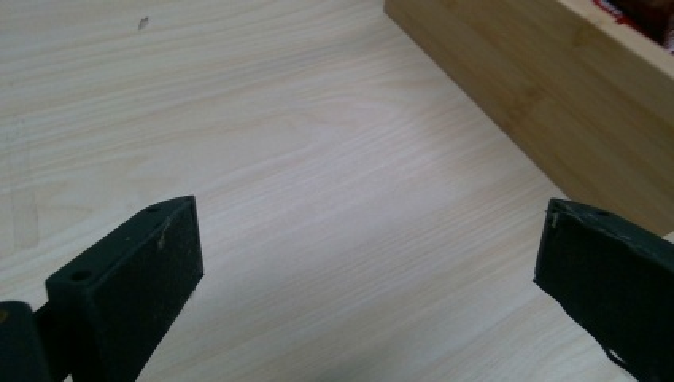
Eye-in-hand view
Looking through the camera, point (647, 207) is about 15.5 centimetres away.
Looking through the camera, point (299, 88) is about 22.1 centimetres away.
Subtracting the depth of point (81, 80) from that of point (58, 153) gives -3.0 centimetres.
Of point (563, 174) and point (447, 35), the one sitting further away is point (447, 35).
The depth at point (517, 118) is 20.0 centimetres.
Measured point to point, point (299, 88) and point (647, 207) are 19.2 centimetres apart.
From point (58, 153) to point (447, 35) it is 24.0 centimetres.
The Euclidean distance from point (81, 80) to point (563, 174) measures 28.9 centimetres.
